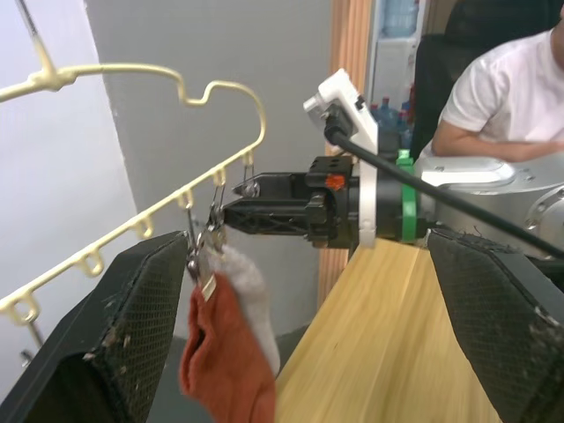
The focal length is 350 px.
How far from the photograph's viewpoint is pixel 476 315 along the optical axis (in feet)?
0.258

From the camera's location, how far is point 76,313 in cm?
6.3

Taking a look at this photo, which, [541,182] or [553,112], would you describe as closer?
[541,182]

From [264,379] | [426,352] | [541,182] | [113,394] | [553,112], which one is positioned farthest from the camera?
[553,112]

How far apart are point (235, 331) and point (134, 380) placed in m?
0.182

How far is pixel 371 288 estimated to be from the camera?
0.481m

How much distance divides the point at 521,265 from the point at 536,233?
15.8 centimetres

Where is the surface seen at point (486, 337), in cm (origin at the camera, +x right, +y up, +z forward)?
(4.6, -2.8, 7.5)

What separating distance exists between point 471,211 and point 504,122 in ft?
2.924

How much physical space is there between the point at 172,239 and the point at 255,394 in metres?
0.214

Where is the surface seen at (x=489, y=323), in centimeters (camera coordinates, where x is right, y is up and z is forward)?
(4.6, -2.5, 7.4)

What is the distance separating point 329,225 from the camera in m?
0.227

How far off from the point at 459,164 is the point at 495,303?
0.570 feet

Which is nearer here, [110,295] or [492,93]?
[110,295]

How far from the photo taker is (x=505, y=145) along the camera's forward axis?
35.24 inches

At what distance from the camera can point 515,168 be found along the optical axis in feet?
0.711

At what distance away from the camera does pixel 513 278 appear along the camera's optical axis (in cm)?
6.8

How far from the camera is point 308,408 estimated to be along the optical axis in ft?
1.093

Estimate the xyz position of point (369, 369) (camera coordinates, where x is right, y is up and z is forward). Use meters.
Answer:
(0.099, -0.172, 0.368)

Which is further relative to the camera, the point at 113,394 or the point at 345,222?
the point at 345,222

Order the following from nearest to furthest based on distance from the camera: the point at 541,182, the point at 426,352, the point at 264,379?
the point at 541,182
the point at 264,379
the point at 426,352

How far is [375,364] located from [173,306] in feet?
1.136

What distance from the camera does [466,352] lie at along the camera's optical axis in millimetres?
84
